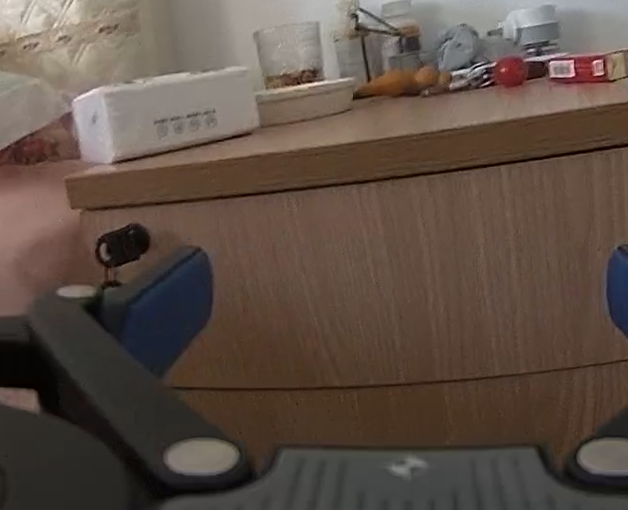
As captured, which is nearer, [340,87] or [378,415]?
[378,415]

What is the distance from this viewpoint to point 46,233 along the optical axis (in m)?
0.586

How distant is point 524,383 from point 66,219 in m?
0.412

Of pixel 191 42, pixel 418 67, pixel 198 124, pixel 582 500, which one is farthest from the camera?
pixel 191 42

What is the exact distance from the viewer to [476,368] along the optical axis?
446 mm

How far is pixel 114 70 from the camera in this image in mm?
797

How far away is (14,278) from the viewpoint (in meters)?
0.530

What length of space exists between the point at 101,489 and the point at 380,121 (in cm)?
47.3

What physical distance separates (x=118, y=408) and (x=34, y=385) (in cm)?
2.8

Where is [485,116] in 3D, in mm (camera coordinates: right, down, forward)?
(108, -87, 430)

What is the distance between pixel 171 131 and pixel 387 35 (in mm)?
345

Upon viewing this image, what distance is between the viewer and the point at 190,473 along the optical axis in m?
0.062

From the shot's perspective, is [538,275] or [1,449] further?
[538,275]

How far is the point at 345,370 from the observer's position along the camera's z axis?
1.552ft

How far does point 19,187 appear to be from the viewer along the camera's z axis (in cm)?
62.0

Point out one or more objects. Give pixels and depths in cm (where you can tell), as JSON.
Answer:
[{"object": "wooden nightstand", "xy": [399, 154], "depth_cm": 41.3}, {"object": "red box", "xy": [599, 66], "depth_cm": 48.7}, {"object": "white tissue box", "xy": [167, 126], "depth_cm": 53.5}, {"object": "red ball", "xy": [510, 71]}]

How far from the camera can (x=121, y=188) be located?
0.478 metres

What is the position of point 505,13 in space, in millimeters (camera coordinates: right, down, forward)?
(229, -287, 789)
